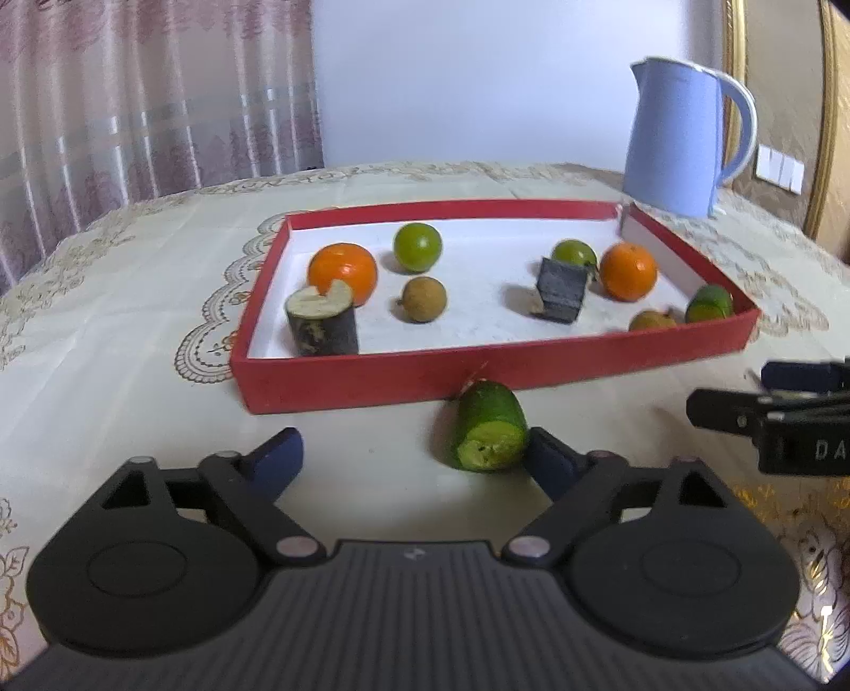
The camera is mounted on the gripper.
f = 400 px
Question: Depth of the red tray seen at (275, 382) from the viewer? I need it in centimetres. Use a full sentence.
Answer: The camera sees the red tray seen at (275, 382) at a depth of 15.9 centimetres.

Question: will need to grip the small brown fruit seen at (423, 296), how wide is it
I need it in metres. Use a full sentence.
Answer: In reality, the small brown fruit seen at (423, 296) is 0.025 metres wide.

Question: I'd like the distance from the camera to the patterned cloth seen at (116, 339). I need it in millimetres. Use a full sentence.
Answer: The range from the camera to the patterned cloth seen at (116, 339) is 221 millimetres.

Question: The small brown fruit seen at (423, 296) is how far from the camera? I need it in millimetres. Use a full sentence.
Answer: The range from the camera to the small brown fruit seen at (423, 296) is 215 millimetres.

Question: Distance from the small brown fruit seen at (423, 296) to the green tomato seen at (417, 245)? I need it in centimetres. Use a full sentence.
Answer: The distance of the green tomato seen at (417, 245) from the small brown fruit seen at (423, 296) is about 5.7 centimetres.

